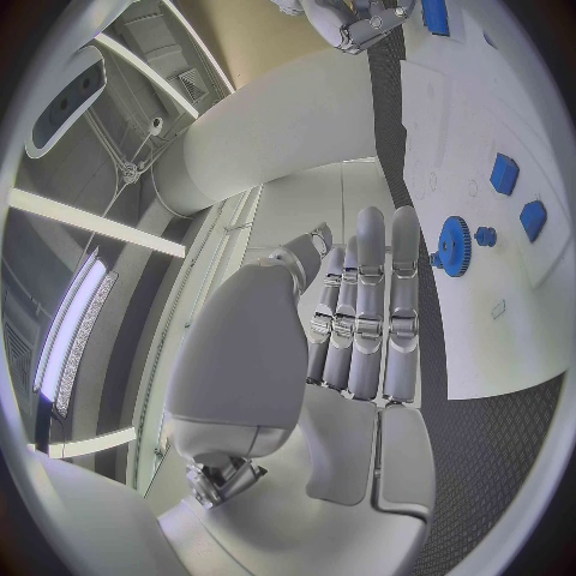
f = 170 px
The range from the camera to point column 222, row 195 is 4.6 feet.
Looking through the camera, point column 148, row 241 is about 3.3 feet away.
Of point column 420, row 201 and point column 346, row 177, the one sitting further away is point column 346, row 177.
The picture puts point column 186, row 199 at a depth of 4.8 feet.
Straight-line distance, point column 415, row 132 to point column 168, row 139: 8.0 feet.
Point column 168, row 139 appears at a camera distance of 4.5 feet.
